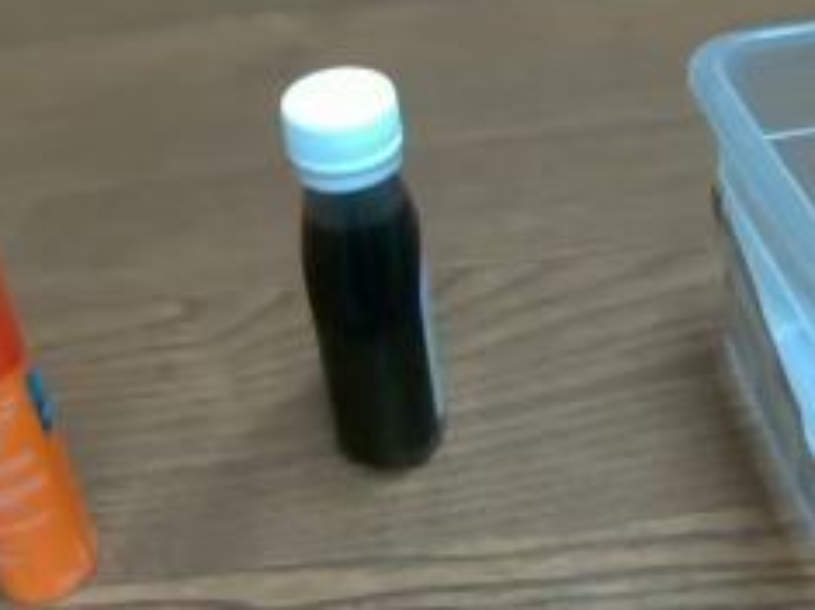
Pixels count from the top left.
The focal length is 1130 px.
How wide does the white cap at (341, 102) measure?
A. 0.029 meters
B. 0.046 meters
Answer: A
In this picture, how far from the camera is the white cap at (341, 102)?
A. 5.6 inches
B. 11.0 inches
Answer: B
